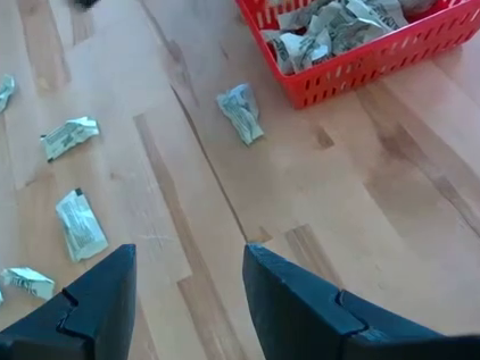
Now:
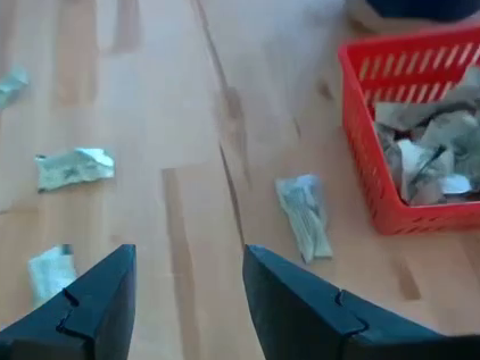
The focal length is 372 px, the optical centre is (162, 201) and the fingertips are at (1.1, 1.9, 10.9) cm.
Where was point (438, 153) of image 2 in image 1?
[316, 37]
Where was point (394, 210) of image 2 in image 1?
[289, 84]
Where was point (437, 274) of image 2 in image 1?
[342, 124]
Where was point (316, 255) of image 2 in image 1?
[253, 138]
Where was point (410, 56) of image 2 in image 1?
out of view
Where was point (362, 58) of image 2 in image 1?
out of view
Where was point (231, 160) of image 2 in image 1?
[182, 93]
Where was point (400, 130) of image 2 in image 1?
[296, 28]
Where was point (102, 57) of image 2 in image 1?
[68, 50]
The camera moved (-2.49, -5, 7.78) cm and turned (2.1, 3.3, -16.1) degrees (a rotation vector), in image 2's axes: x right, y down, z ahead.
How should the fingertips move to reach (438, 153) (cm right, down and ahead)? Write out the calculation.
Match in image 1: (316, 37)
Lens distortion: small
With the camera's turn undone = (316, 37) rotated by (-2.1, -3.3, 16.1) degrees = (326, 101)
Disparity in x = 326 - 438 = -112 px
Pixels from centre = 326 - 162 = 164 px
Depth = (focal length · move right - pixels from centre · move ahead) / disparity = (372 · (-2.49) - 164 · 7.78) / (-112) = (-926.28 - 1275.92) / (-112) = -2202.2 / (-112) = 19.7 cm
Right of the camera ≈ 14.8 cm
Down from the camera ≈ -2.6 cm
Offset = (right, down, depth) - fingertips = (14.8, -2.6, 19.7) - (1.1, 1.9, 10.9) = (13.7, -4.5, 8.8) cm
Between the fingers? no
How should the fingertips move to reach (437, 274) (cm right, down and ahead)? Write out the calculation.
Match in image 1: (342, 124)
Lens distortion: small
With the camera's turn undone = (342, 124) rotated by (-2.1, -3.3, 16.1) degrees = (328, 188)
Disparity in x = 328 - 437 = -109 px
Pixels from centre = 328 - 162 = 166 px
Depth = (focal length · move right - pixels from centre · move ahead) / disparity = (372 · (-2.49) - 166 · 7.78) / (-109) = (-926.28 - 1291.48) / (-109) = -2217.76 / (-109) = 20.3 cm
Right of the camera ≈ 15.2 cm
Down from the camera ≈ 4.0 cm
Offset = (right, down, depth) - fingertips = (15.2, 4.0, 20.3) - (1.1, 1.9, 10.9) = (14.1, 2.1, 9.4) cm
Between the fingers? no
